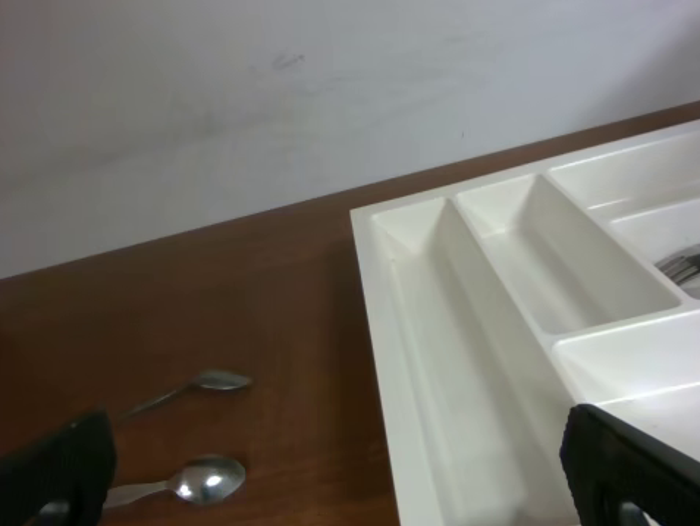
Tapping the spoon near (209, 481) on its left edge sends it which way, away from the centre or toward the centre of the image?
toward the centre
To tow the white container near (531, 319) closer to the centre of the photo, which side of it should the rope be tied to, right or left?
left
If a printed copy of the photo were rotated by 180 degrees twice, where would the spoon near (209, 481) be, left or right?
left
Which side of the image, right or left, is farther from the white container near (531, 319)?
left
